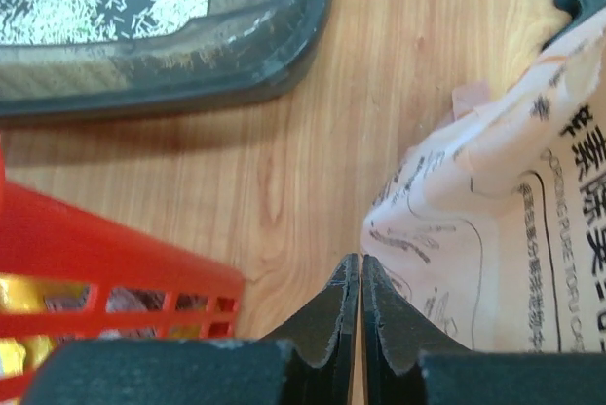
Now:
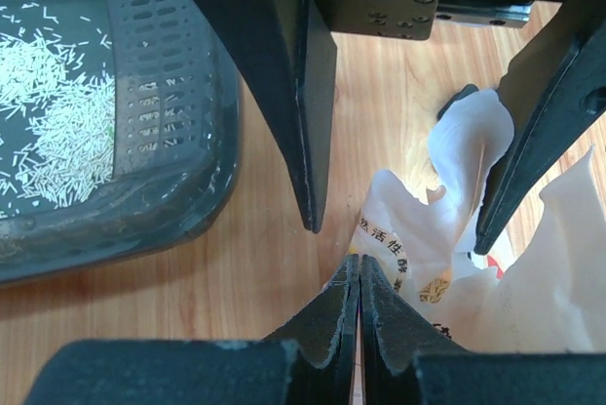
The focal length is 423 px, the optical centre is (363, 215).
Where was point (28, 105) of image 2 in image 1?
out of view
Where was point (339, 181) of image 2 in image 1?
[431, 62]
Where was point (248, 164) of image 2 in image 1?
[339, 38]
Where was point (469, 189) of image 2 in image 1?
out of view
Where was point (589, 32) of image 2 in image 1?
moved
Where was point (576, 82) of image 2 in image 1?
out of view
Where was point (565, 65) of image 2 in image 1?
moved
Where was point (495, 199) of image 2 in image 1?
moved
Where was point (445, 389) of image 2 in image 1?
on the gripper
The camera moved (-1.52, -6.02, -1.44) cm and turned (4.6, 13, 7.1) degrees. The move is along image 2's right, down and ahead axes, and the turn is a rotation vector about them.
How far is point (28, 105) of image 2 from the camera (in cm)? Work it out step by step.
Same point in image 1: out of view, so can't triangulate
Depth ~ 31.3 cm
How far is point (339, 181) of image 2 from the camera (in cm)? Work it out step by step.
Same point in image 1: (431, 62)
Lens distortion: small
With the camera's turn undone = (431, 62) rotated by (-4.6, -13, -7.1) degrees = (317, 99)
Parallax in y = 99 - 181 = -82 px
Pixels from centre = 99 - 215 = -116 px
Depth = (focal length * move down - pixels from centre * move ahead) / parallax = (423 * (-6.02) - (-116) * (-1.44)) / (-82) = (-2546.46 - 167.04) / (-82) = -2713.5 / (-82) = 33.1 cm
